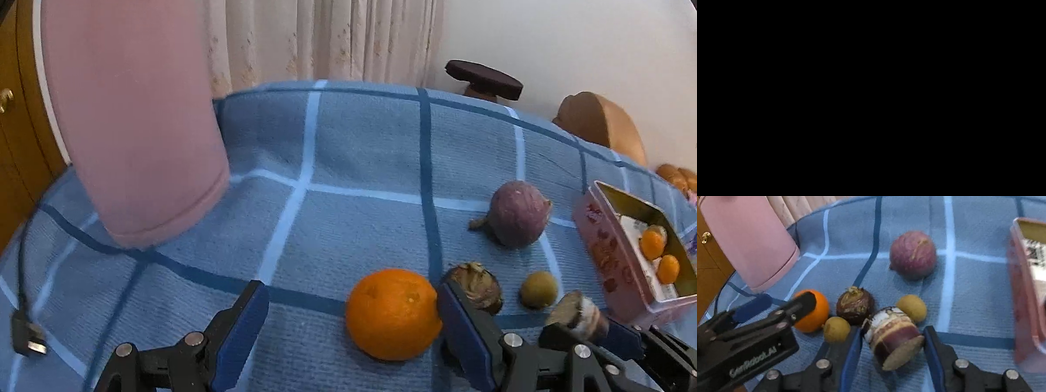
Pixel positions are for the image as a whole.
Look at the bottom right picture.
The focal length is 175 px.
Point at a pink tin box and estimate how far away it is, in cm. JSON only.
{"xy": [1027, 348], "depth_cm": 8.4}
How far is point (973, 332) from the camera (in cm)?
12.9
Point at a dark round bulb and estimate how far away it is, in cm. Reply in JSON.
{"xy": [855, 305], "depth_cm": 15.6}
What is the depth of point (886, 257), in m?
0.230
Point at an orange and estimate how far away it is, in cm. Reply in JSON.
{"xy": [817, 310], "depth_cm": 15.7}
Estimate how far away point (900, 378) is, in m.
0.118
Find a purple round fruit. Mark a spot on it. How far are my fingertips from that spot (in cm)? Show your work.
Where the fingertips would meet: pixel (892, 335), depth: about 12.9 cm
Purple round fruit: pixel (912, 254), depth: about 15.7 cm
Ahead = object depth - fingertip depth = 15.7 - 12.9 = 2.8 cm
Right of the fingertips: about 1.9 cm
Down from the fingertips: about -6.6 cm
Distance = sqrt(ahead^2 + right^2 + down^2) = sqrt(2.8^2 + 1.9^2 + (-6.6)^2) = 7.4 cm
